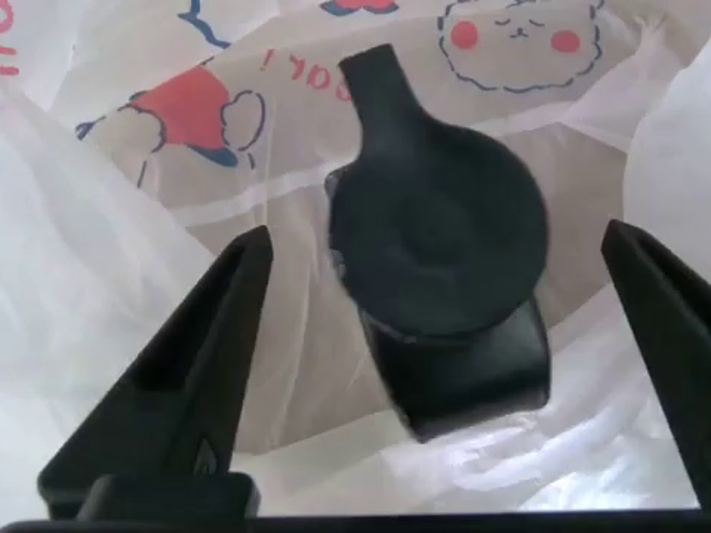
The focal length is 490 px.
Point [191, 135] is at a depth of 216 millimeters.
The camera is separated from point [282, 319] by 198 millimeters.
Point [59, 45] is at a depth of 149 millimeters.
The distance from the camera to point [8, 314] is 142 millimeters.
